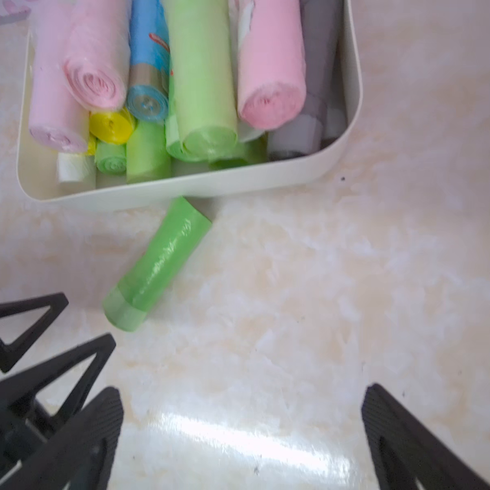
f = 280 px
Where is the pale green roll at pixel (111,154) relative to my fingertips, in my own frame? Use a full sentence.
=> The TCP reaches the pale green roll at pixel (111,154) after a tool-frame translation of 5.8 inches to the left, 1.4 inches up and 10.4 inches forward.
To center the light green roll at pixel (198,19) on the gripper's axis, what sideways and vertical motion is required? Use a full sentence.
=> The lateral and vertical move bringing the gripper in line with the light green roll at pixel (198,19) is 1.2 inches to the left and 5.5 inches up.
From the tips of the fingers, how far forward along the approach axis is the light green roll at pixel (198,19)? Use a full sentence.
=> Measured along the approach axis, the fingertips are short of the light green roll at pixel (198,19) by 7.7 inches.
